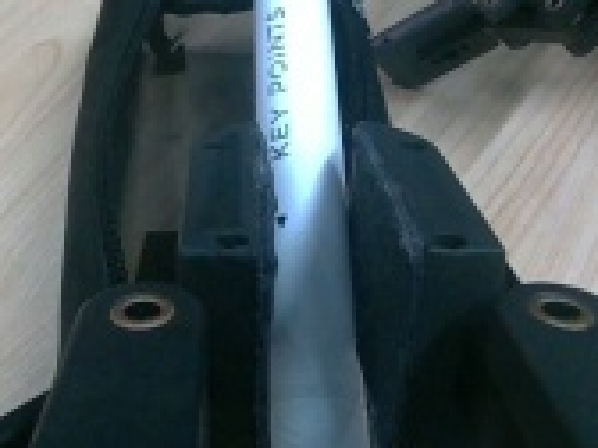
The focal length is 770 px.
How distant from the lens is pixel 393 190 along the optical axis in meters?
0.089

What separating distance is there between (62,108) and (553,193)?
0.163m

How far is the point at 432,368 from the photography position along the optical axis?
8.3cm

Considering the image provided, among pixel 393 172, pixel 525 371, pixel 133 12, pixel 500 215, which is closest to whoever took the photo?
pixel 525 371

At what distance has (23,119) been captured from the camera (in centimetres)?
25.0

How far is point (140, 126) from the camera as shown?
0.826 ft

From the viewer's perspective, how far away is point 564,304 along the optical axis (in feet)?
0.253

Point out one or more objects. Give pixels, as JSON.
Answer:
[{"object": "open black fabric case", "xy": [126, 97]}]

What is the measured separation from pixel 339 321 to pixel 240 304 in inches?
0.93

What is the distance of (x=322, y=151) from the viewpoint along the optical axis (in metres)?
0.116

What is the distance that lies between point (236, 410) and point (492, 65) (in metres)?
0.224

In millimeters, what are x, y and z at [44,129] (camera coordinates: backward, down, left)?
(-248, -31, 85)

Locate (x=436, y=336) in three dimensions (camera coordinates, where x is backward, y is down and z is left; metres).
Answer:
(-0.081, 0.011, -0.014)

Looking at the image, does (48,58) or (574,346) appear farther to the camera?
(48,58)

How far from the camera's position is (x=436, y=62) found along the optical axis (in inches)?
9.81

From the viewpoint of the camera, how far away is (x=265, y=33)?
0.135 metres

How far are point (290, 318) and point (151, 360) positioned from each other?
3.4 centimetres

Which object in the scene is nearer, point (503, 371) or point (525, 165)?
point (503, 371)
